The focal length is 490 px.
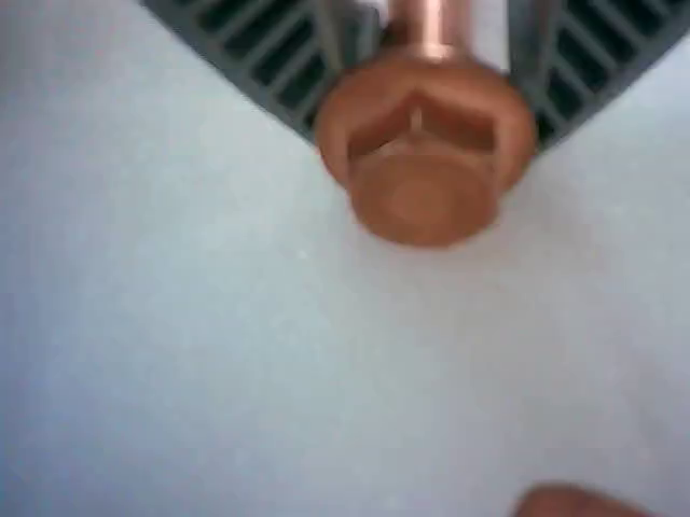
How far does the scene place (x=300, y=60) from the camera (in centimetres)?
7.0

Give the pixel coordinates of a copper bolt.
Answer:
(426, 151)

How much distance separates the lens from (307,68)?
0.235 ft

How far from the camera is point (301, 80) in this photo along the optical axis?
0.238 feet

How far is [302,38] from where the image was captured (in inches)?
2.76

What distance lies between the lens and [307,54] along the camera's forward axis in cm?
7.0
